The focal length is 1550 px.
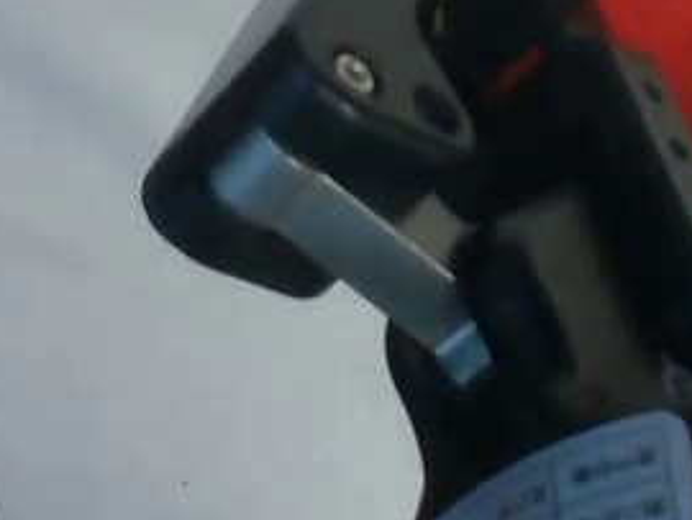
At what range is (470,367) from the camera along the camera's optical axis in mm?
145

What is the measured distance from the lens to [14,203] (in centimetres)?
71.2

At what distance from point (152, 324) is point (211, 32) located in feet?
0.593

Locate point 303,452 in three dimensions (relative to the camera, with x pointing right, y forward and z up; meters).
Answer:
(-0.022, 0.834, -0.102)

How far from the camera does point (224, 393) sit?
80.2 centimetres

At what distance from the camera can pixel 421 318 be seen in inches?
5.83

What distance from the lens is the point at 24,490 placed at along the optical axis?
0.861 m

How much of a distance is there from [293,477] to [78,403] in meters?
0.124

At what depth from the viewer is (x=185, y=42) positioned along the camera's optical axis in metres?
0.645

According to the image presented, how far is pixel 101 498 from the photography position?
0.864 m

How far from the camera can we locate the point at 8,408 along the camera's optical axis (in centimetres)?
81.3

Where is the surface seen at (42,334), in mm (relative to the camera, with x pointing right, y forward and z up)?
(-147, 772, -36)

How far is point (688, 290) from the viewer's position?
145 millimetres

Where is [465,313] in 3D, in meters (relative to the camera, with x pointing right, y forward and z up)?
(0.011, 0.147, -0.005)
